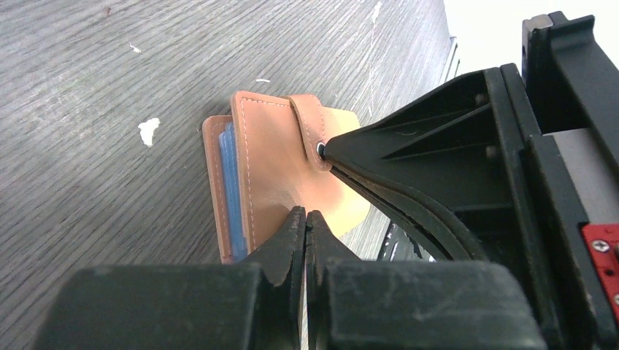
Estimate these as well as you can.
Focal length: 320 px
**How much distance separates the camera from the spot at pixel <187, 187>?**
About 12.0 centimetres.

**I need to know which of the spot at pixel <341, 169> and the spot at pixel <169, 143> is farther from the camera.**
The spot at pixel <341, 169>.

**When you look at this picture and think about how far things are from the camera, which would you say is nearer, the spot at pixel <285, 92> or the spot at pixel <550, 228>?**
The spot at pixel <550, 228>.

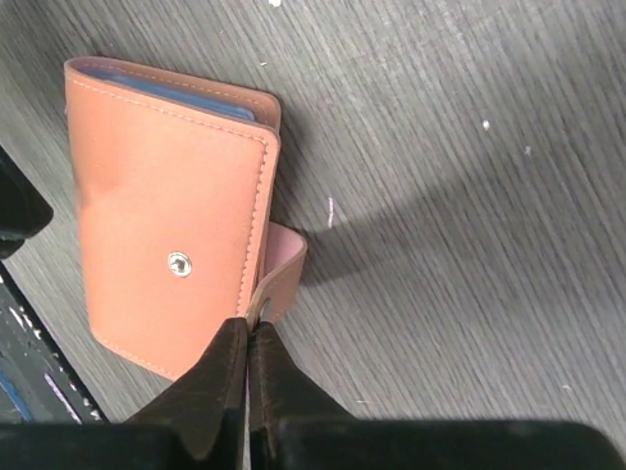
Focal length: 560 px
**How much distance separates the camera from the spot at pixel <195, 320>?**
About 18.5 centimetres.

**I need to know which of the spot at pixel <505, 135> and the spot at pixel <280, 267> is farther from the camera.**
The spot at pixel <280, 267>.

**When you look at this picture and think about how far things are from the camera, which would you say is nearer, the spot at pixel <256, 128> or the spot at pixel <304, 243>?**
The spot at pixel <256, 128>.

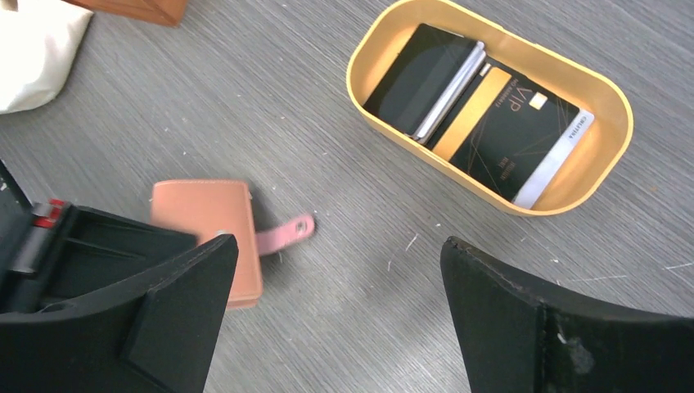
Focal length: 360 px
**How much distance separates the camera from the spot at pixel <75, 363>?**
About 6.1 centimetres.

**I need to know which of the spot at pixel <282, 260> and the spot at pixel <138, 37> is farther from the camera.**
The spot at pixel <138, 37>.

**When you look at this picture and think about how far things are from the camera, which would you say is nearer, the spot at pixel <477, 124> or the spot at pixel <120, 159>?**
The spot at pixel <477, 124>.

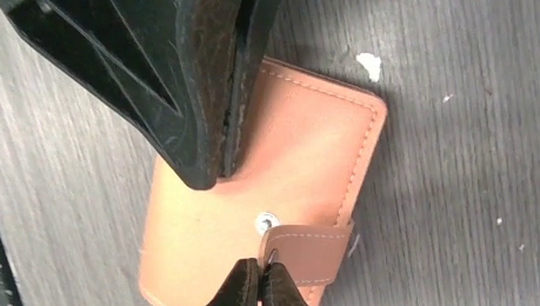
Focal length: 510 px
**How much distance separates the camera from the spot at pixel <334, 204>?**
About 16.9 centimetres.

**I need to know which of the spot at pixel <352, 190> and the spot at pixel <134, 171> is farther from the camera.**
The spot at pixel <134, 171>.

**When you look at this picture and think about how far things are from the camera, which would you say is nearer, the spot at pixel <40, 80> or the spot at pixel <400, 126>?**
The spot at pixel <400, 126>.

